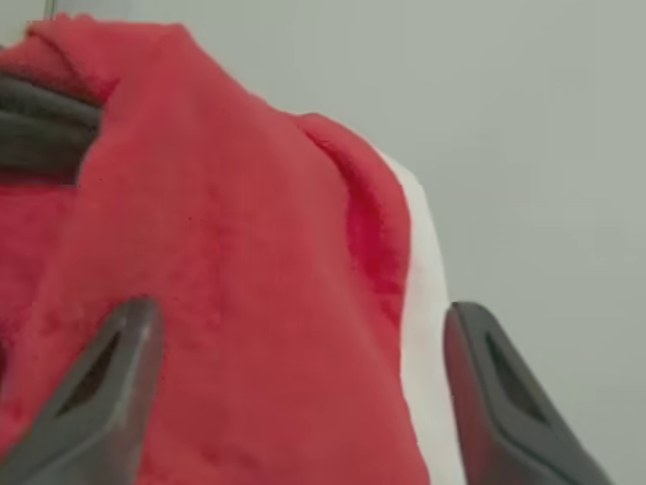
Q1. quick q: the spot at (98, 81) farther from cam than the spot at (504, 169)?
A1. No.

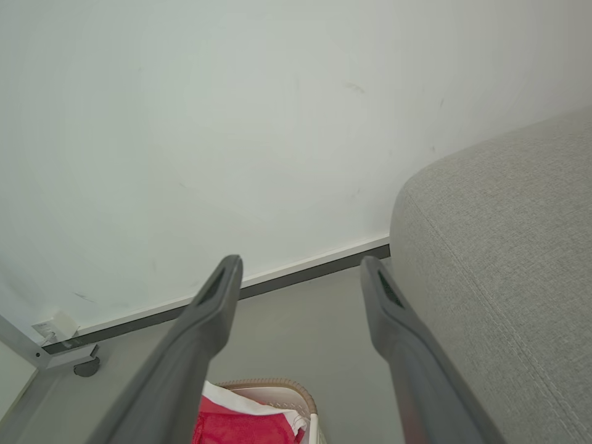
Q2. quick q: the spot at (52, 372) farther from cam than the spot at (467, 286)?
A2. Yes.

